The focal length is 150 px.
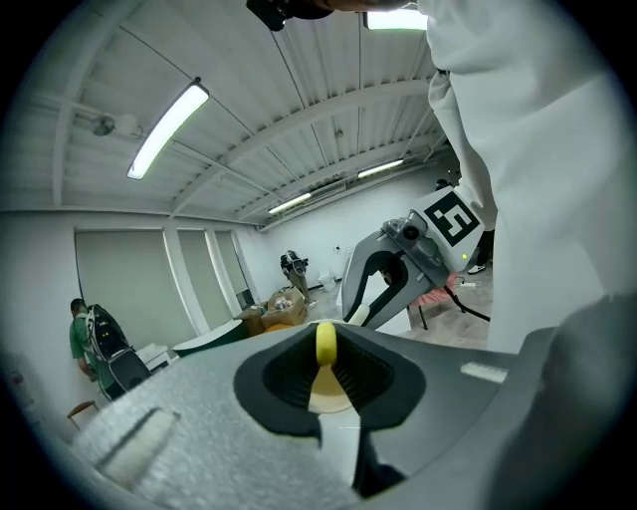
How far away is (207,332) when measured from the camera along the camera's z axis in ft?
7.030

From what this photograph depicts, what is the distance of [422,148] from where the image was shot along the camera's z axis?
121.19 inches

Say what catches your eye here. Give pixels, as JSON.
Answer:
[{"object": "cream cup", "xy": [329, 395]}, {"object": "brush", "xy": [325, 343]}]

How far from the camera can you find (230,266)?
347.0 centimetres

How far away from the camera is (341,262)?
4.723 m

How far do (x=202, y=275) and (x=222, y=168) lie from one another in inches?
84.79

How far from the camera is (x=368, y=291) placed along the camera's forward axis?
1792 millimetres

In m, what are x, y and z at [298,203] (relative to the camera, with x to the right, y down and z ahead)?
(-0.712, -1.475, 4.477)

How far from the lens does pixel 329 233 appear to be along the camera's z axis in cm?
468.6

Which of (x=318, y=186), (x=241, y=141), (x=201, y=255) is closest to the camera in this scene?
(x=241, y=141)

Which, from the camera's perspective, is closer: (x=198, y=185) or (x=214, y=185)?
(x=198, y=185)

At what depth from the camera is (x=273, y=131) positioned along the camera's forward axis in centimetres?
153.8

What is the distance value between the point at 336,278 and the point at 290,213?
2567mm

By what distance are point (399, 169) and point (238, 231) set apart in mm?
5063

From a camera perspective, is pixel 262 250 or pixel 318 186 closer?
pixel 318 186

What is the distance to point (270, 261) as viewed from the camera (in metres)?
4.954

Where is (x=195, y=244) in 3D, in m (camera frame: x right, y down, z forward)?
(-2.662, -0.146, 2.638)

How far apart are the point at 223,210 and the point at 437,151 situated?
6.224 metres
